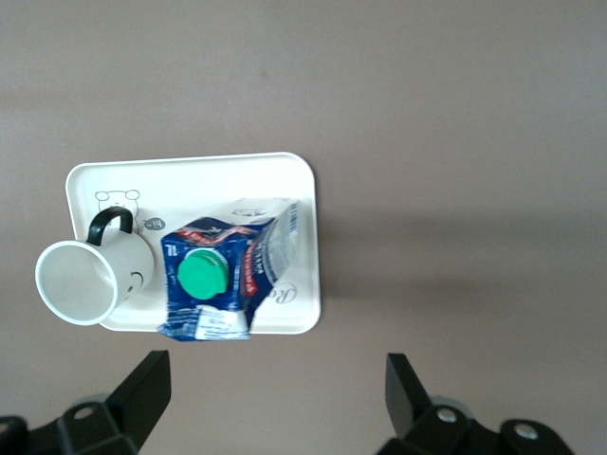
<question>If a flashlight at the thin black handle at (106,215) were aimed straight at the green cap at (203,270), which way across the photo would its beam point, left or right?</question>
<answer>Right.</answer>
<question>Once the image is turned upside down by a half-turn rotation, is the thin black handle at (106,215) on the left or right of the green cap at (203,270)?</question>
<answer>Right.</answer>
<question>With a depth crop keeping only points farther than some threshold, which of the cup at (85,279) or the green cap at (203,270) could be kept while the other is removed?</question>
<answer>The cup.</answer>
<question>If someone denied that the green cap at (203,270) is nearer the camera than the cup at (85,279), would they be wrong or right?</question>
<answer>Wrong.</answer>
